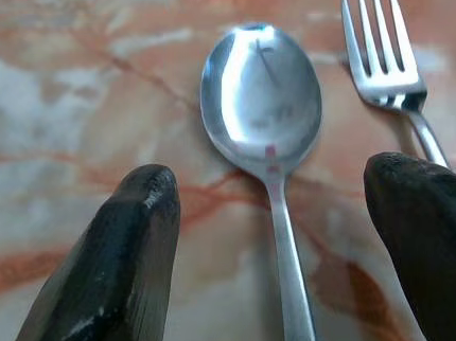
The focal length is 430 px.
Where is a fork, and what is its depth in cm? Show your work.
Position in the image: (395, 87)
Edge pixels: (358, 93), (418, 73)
Size in pixels = √((418 - 358)² + (93 - 73)²) = 63 px
Actual size ≈ 2.1 cm
Distance from the camera = focal length × actual size / size in pixels = 430 × 2.1 / 63 = 14.3 cm
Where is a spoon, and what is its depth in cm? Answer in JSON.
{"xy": [260, 90], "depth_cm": 14.0}
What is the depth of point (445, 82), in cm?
14.9
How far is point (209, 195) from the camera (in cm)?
13.3
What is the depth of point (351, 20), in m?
0.168
